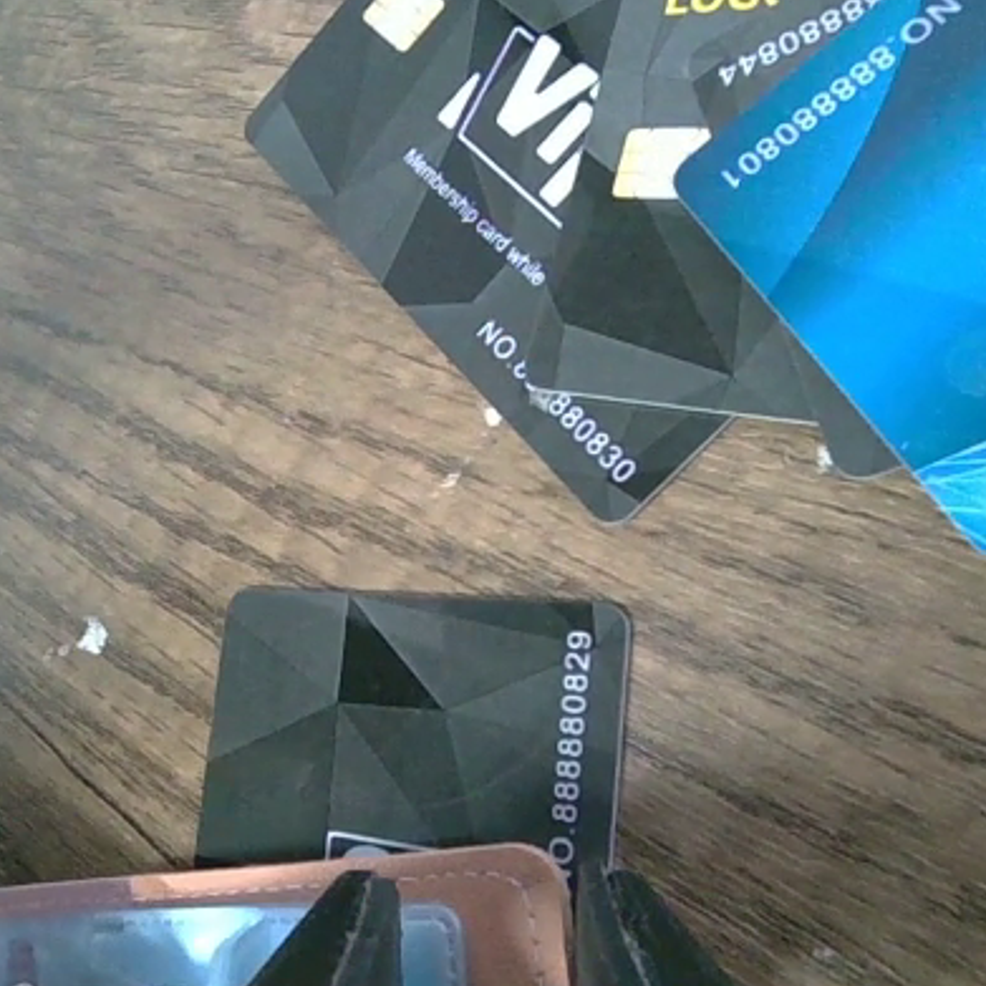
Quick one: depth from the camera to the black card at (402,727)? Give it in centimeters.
approx. 11.3 centimeters
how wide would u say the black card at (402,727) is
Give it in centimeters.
approx. 2.8 centimeters
